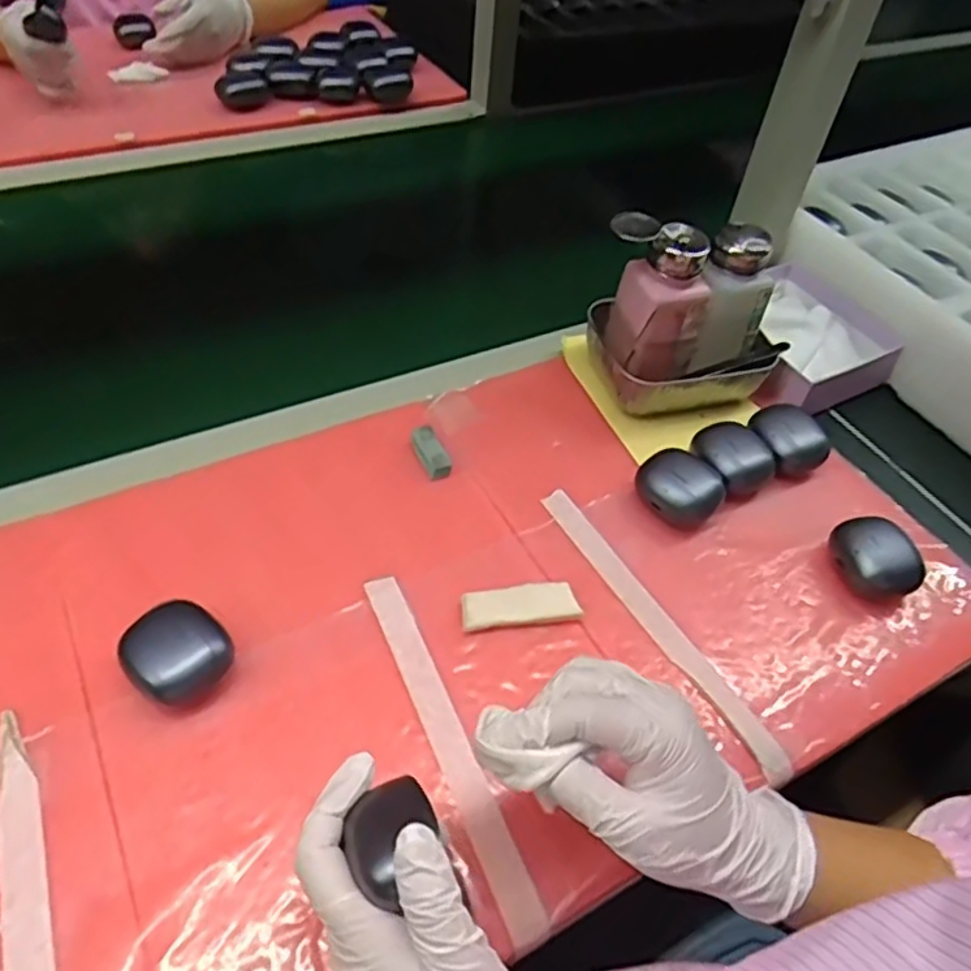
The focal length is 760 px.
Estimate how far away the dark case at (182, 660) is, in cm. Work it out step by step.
Endpoints: (213, 616), (139, 689)
Physical size ≈ 5.7 cm
Apparent size = √((213 − 139)² + (689 − 616)²) = 104 px
Distance from the camera = focal length × physical size ÷ apparent size = 760 × 5.7 ÷ 104 = 41.7 cm
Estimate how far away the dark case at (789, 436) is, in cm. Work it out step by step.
Endpoints: (768, 406), (809, 473)
Physical size ≈ 5.9 cm
Apparent size = √((809 − 768)² + (473 − 406)²) = 79 px
Distance from the camera = focal length × physical size ÷ apparent size = 760 × 5.9 ÷ 79 = 56.8 cm
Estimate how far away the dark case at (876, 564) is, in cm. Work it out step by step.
Endpoints: (832, 559), (923, 559)
Physical size ≈ 6.0 cm
Apparent size = 923 − 832 = 91 px
Distance from the camera = focal length × physical size ÷ apparent size = 760 × 6.0 ÷ 91 = 50.1 cm
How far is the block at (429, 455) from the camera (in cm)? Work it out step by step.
Endpoints: (415, 427), (445, 477)
Physical size ≈ 4.0 cm
Apparent size = √((445 − 415)² + (477 − 427)²) = 58 px
Distance from the camera = focal length × physical size ÷ apparent size = 760 × 4.0 ÷ 58 = 52.4 cm
